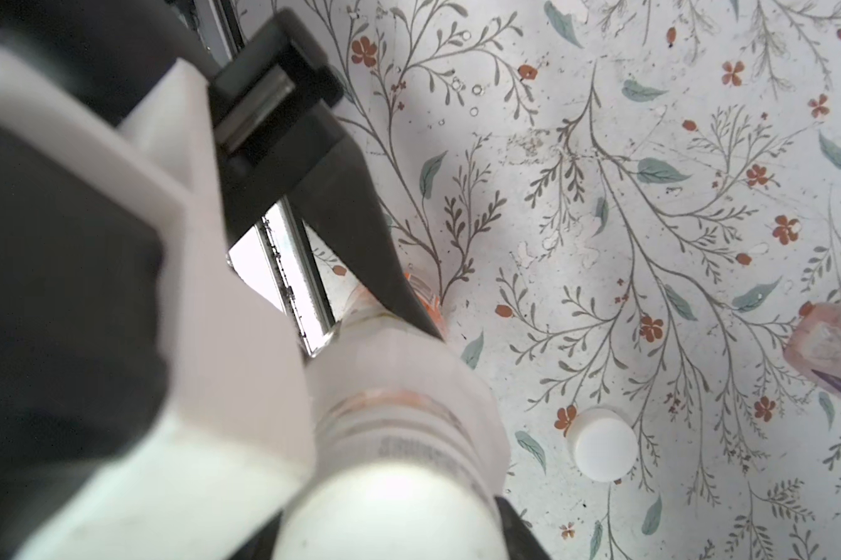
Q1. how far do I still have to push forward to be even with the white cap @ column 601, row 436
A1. 0.130 meters.

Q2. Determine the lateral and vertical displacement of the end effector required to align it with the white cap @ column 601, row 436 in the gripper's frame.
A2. Right 0.133 meters; down 0.105 meters.

